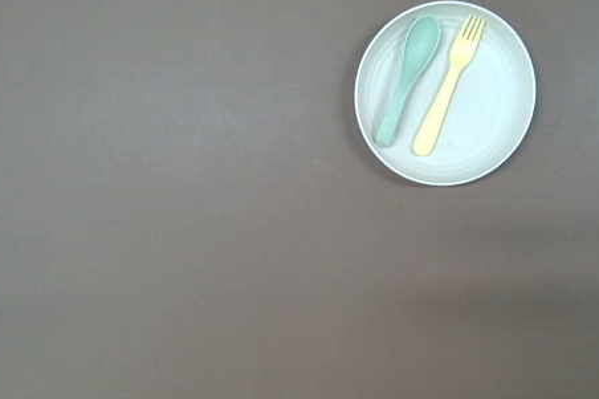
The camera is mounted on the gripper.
Operator: In a left-right mirrored copy of this photo, which side shows the spoon at column 423, row 36, right or left?
Robot: left
Operator: After mirroring the image left-to-right, is the fork at column 467, row 41 on the right or left side?
Robot: left
